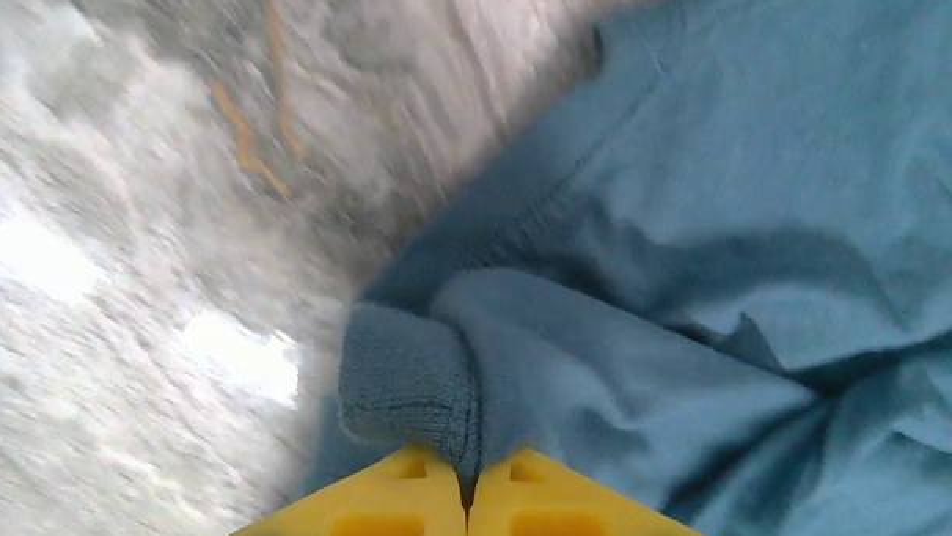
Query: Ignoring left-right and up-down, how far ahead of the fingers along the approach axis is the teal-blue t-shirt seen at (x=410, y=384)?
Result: 5 millimeters in the pointing direction.
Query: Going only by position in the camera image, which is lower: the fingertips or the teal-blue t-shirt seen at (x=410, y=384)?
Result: The fingertips are lower in the camera image.
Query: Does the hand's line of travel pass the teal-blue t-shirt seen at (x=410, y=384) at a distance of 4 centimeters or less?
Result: Yes
